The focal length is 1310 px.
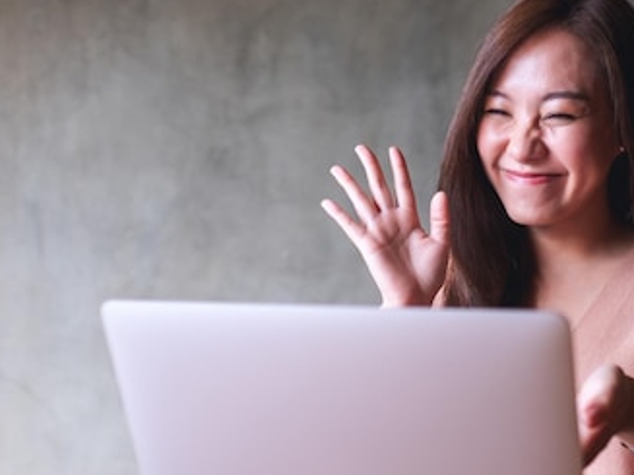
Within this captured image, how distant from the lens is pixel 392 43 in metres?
3.72

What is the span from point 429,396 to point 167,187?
9.41 feet

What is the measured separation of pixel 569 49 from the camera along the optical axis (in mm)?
1889

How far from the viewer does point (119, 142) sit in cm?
379

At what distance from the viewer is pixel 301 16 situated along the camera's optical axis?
3.74 metres

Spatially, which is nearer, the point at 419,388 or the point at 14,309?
the point at 419,388

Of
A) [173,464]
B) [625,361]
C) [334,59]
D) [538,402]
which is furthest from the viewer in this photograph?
[334,59]

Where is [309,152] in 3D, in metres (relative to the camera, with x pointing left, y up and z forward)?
(0.02, 0.24, 3.74)

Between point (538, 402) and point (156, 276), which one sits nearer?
point (538, 402)

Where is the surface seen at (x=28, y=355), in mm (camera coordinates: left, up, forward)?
(822, -339, 3823)

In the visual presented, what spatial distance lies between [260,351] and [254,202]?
275cm

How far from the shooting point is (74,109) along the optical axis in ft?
12.5

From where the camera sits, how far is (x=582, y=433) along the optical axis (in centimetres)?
111

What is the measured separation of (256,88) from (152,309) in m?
2.73

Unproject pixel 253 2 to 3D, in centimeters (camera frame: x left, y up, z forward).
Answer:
(18, 66, 375)

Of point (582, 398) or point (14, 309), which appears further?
point (14, 309)

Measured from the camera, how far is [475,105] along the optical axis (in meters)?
1.94

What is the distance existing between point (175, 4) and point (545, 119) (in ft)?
6.81

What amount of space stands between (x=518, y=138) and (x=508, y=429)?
3.26 feet

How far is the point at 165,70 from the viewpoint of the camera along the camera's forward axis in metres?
3.78

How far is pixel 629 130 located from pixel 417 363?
101 centimetres

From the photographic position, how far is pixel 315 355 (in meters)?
1.00

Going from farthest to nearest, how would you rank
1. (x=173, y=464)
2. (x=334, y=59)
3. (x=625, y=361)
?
(x=334, y=59) > (x=625, y=361) > (x=173, y=464)
